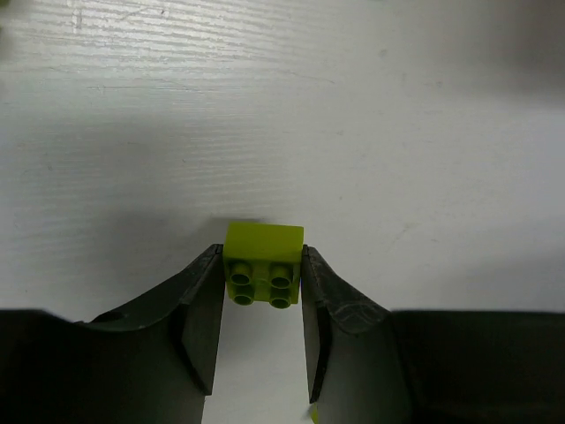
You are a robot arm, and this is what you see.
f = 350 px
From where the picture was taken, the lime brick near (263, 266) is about 5.4 in away.
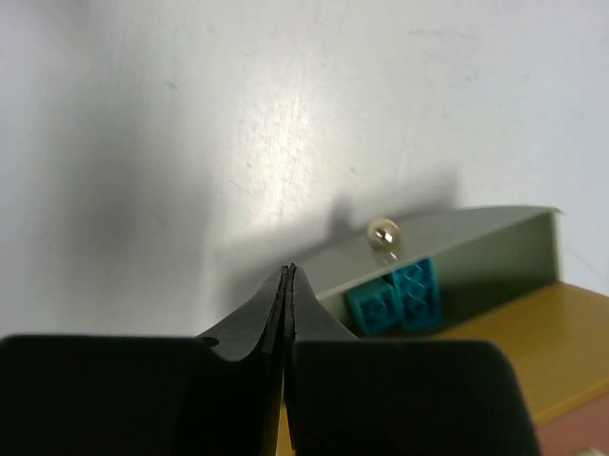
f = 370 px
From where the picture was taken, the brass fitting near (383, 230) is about 10.0 in away.
